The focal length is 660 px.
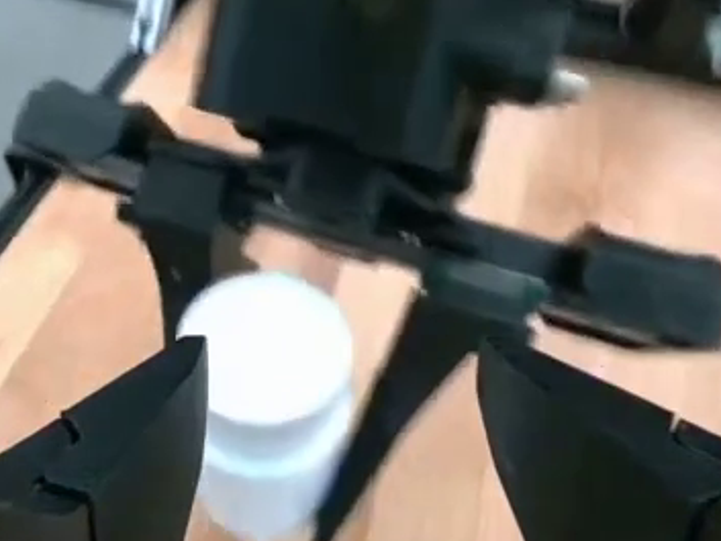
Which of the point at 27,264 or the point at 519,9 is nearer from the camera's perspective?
the point at 519,9

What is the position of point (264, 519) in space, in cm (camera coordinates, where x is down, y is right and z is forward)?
(6.1, -2.4, 16.2)

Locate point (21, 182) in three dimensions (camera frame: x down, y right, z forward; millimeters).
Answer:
(-54, -207, 380)

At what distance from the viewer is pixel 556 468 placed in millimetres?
85

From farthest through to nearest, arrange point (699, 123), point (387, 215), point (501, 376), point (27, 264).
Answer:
point (699, 123) > point (27, 264) > point (387, 215) > point (501, 376)

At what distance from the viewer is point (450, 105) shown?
0.364 ft

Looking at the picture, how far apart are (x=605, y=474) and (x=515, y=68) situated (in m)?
0.064

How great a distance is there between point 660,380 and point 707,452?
0.315 metres

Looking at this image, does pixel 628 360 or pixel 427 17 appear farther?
pixel 628 360

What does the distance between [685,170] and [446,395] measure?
24.4 cm

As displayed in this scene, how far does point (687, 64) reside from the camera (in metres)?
0.507

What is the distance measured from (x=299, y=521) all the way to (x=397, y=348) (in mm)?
53

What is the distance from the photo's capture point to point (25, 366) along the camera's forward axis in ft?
1.024

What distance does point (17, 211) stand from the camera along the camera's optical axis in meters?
0.368

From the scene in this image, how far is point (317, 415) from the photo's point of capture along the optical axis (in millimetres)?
129

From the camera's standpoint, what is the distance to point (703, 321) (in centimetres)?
14.9

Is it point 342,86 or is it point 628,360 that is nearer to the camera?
point 342,86

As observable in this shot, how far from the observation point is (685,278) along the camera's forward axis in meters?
0.150

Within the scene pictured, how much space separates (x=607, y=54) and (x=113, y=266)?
389mm

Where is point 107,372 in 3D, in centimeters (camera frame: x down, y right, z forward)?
(5.1, -12.6, 31.7)

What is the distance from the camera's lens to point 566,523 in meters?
0.084

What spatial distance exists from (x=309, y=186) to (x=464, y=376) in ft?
0.703

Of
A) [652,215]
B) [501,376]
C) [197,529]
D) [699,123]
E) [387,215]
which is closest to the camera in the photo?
[501,376]
